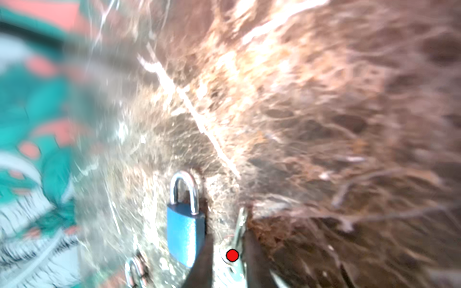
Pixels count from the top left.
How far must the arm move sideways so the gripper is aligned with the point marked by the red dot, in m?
0.003 m right
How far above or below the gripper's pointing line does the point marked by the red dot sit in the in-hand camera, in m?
0.018 m down
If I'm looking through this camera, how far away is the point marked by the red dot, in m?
approx. 0.106 m
